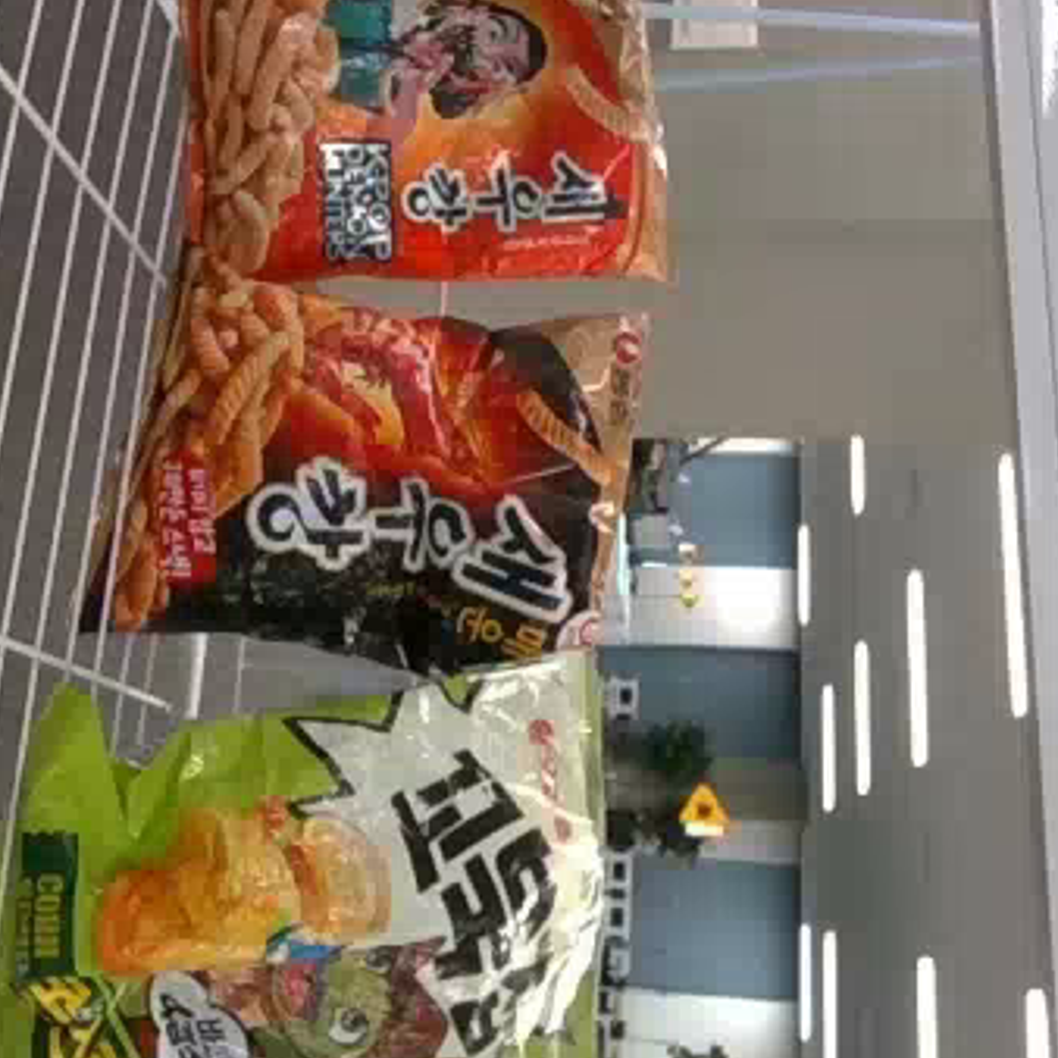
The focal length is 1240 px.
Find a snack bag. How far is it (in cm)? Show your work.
Position in the image: (427, 111)
Edges: (192, 78), (649, 78)
Apparent size = 649 - 192 = 457 px
Actual size ≈ 19.4 cm
Distance = focal length · actual size / apparent size = 1240 · 19.4 / 457 = 52.6 cm
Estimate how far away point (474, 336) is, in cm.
50.6
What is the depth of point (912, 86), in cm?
171.0
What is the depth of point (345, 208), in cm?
52.2
